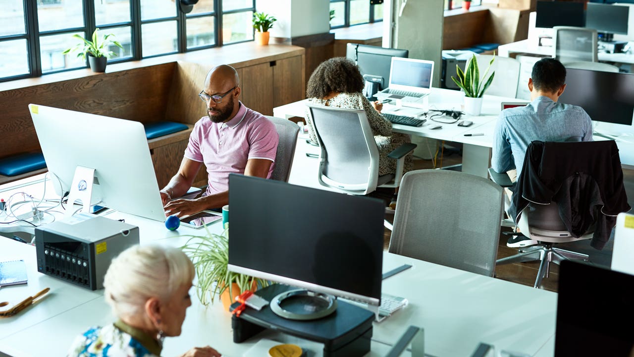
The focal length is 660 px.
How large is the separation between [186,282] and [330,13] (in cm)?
672

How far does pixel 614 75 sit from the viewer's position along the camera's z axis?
4.07 metres

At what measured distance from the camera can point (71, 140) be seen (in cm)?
258

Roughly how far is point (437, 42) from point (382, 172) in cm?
227

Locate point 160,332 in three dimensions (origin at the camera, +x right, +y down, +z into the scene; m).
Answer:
(-0.37, 0.37, 1.57)

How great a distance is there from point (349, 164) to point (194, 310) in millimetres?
2223

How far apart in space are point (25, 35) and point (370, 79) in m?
2.69

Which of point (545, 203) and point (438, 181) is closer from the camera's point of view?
point (438, 181)

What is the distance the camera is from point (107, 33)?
552 cm

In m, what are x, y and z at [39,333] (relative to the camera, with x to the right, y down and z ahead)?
(-0.82, 0.46, 1.94)

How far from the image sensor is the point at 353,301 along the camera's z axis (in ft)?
6.95

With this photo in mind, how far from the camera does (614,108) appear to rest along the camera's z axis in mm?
4121

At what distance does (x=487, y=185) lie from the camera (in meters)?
2.58

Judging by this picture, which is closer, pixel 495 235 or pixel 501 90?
pixel 495 235

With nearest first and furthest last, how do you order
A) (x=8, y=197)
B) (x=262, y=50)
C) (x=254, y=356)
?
(x=254, y=356) < (x=8, y=197) < (x=262, y=50)

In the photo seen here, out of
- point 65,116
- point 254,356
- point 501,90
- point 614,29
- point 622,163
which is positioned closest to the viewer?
point 254,356

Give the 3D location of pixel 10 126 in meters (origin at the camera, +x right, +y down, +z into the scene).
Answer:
(-2.13, -0.36, 4.56)

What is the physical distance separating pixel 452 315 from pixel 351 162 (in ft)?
7.10

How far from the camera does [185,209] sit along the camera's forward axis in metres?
2.84

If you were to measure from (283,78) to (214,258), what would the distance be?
4477 mm

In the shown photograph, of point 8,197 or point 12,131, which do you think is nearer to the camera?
point 8,197

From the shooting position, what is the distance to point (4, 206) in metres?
2.92

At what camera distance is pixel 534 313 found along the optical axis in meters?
2.06
